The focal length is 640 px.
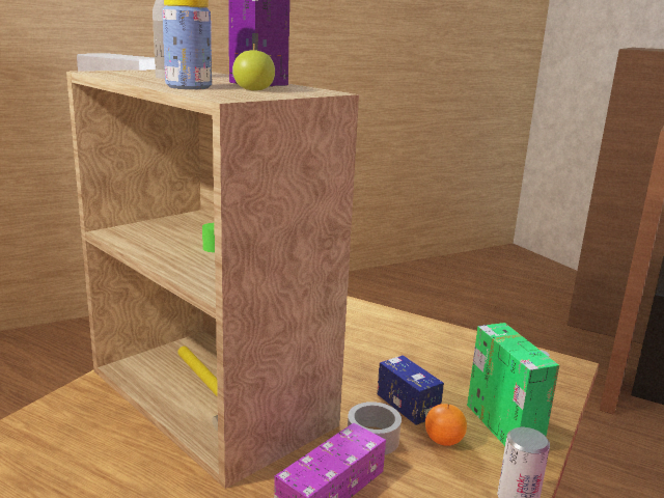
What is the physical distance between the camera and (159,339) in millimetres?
1443

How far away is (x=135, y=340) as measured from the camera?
139.9 cm

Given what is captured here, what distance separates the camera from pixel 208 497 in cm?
102.9

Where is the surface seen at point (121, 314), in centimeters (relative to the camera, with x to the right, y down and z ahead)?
(-44.7, 14.0, 135.8)

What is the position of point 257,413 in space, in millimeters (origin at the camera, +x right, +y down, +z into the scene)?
(-122, 271, 1054)

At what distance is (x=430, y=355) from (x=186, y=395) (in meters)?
0.57

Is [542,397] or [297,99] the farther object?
[542,397]

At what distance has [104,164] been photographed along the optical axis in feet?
4.06

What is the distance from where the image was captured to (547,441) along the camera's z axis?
1008 mm

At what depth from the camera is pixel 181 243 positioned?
3.984 ft

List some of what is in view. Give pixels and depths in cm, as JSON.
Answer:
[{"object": "can", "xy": [523, 464], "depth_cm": 99.5}, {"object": "box", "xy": [409, 388], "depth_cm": 123.7}, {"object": "jar", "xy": [187, 44], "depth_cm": 95.0}]

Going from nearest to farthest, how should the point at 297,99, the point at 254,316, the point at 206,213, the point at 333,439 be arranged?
the point at 297,99
the point at 254,316
the point at 333,439
the point at 206,213

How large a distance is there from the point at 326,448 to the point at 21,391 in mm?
1937

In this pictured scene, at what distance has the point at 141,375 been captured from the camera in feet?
4.37

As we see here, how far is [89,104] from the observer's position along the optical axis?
118.6cm

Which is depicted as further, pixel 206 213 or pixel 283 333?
pixel 206 213

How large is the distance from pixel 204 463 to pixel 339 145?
57.9cm

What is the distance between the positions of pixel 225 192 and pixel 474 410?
0.71 metres
